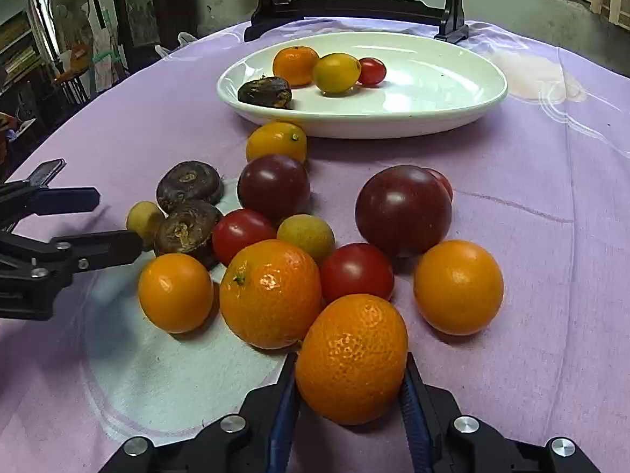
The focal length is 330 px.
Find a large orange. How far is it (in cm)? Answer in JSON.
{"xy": [350, 367], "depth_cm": 9.4}
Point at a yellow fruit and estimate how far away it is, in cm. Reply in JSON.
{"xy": [272, 139], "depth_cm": 17.5}
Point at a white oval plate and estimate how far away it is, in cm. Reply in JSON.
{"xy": [436, 87], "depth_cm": 27.0}
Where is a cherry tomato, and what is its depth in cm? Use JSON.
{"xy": [240, 228], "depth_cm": 14.7}
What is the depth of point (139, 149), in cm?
24.9
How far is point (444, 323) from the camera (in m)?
0.122
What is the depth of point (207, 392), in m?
0.126
